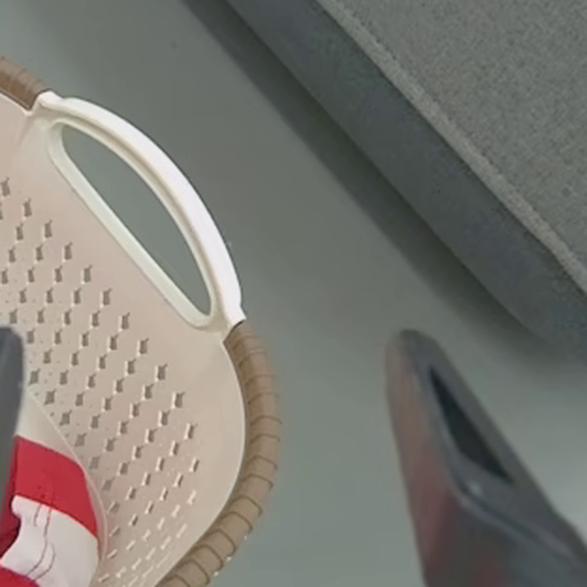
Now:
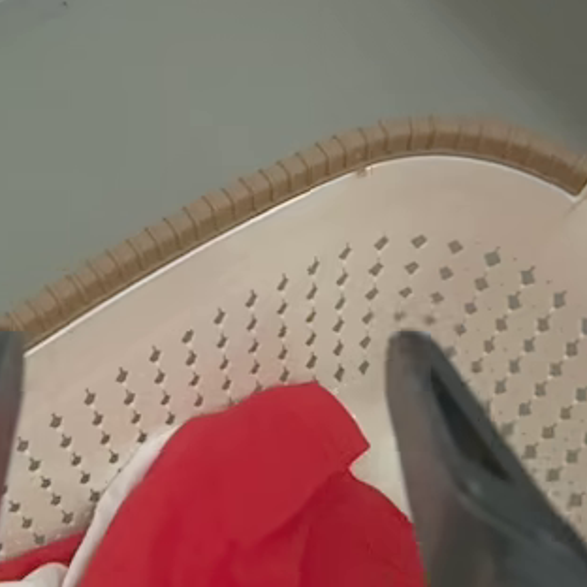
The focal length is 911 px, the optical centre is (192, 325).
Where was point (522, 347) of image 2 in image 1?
[7, 257]
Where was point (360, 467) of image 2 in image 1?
out of view
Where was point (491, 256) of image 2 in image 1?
out of view
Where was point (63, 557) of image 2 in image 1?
out of view
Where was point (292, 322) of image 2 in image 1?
out of view
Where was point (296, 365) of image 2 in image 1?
out of view
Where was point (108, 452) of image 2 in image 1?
out of view
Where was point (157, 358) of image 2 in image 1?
out of view
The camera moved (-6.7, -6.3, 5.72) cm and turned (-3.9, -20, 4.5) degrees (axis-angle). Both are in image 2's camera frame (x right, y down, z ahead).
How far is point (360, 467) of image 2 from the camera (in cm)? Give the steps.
Match in image 1: out of view, so can't triangulate
Depth by eye ≈ 37.1 cm
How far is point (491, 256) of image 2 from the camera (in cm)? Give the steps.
Match in image 1: out of view, so can't triangulate
Depth by eye ≈ 30.7 cm
